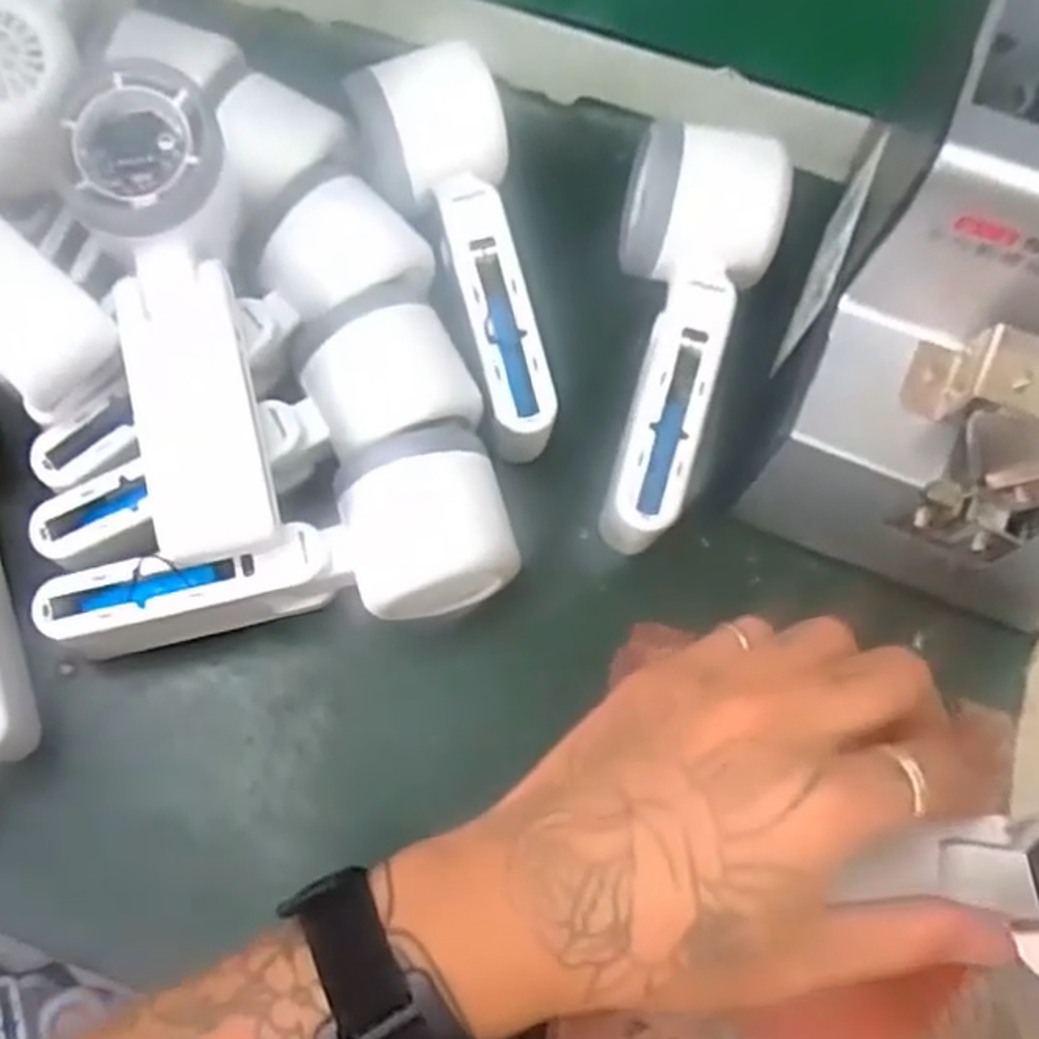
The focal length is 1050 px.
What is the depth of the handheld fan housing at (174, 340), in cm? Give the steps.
Edges: (118, 58), (236, 555)
True size ≈ 17.9 cm
Apparent size = √((236 - 118)² + (555 - 58)²) = 511 px
Distance = focal length × true size / apparent size = 1050 × 17.9 / 511 = 36.8 cm
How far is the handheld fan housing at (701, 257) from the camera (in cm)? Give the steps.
Edges: (726, 128), (619, 552)
True size ≈ 16.3 cm
Apparent size = √((726 - 619)² + (552 - 128)²) = 437 px
Distance = focal length × true size / apparent size = 1050 × 16.3 / 437 = 39.2 cm
